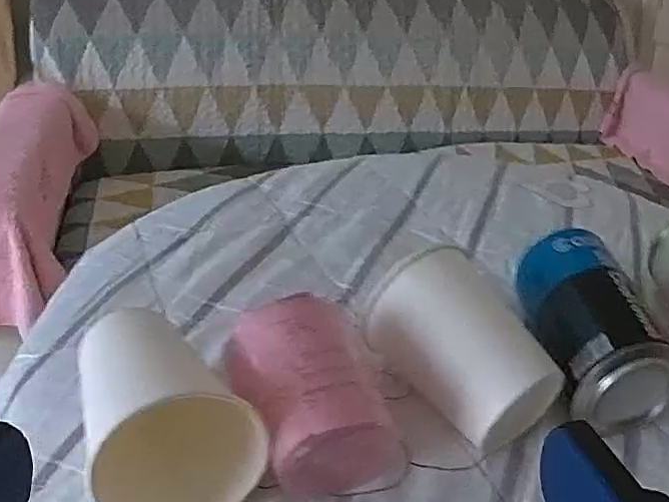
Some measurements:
Prompt: For someone standing across from the camera and looking straight back at it, is the white paper cup at <443, 328> to the left or right of the pink cup at <297, 359>?
Response: left

Prompt: After mirroring the image left-to-right, would the white paper cup at <443, 328> sit to the left or right of the pink cup at <297, 359>?
Response: left

